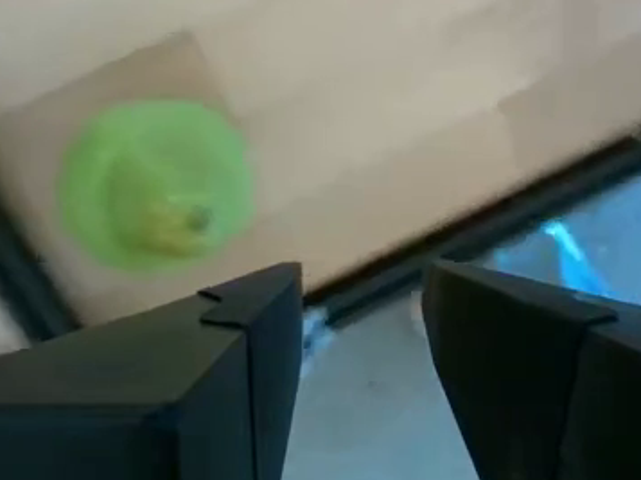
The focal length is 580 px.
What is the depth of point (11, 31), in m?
0.262
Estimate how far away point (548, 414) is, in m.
0.072
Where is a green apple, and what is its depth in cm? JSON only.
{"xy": [157, 184], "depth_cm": 27.8}
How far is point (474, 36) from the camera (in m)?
0.281
